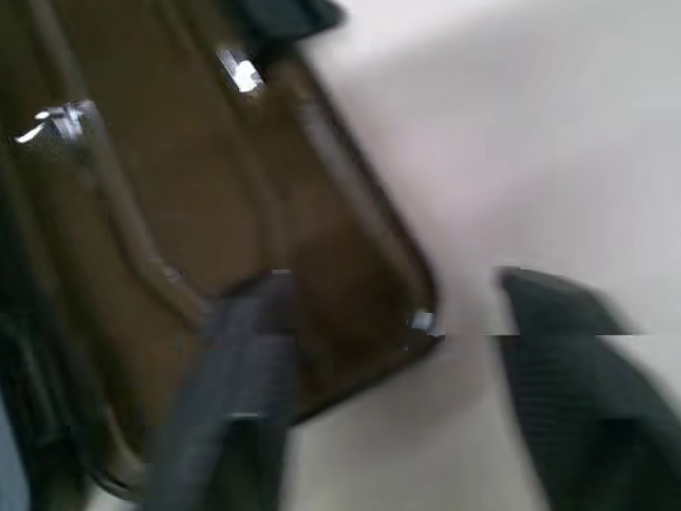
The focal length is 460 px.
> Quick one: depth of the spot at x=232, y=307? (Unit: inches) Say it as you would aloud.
Three inches.
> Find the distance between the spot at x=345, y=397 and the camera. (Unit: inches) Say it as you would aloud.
Four inches.
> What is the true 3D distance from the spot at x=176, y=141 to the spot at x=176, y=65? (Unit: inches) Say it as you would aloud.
One inch.
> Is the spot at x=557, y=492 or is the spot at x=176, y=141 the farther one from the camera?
The spot at x=176, y=141.
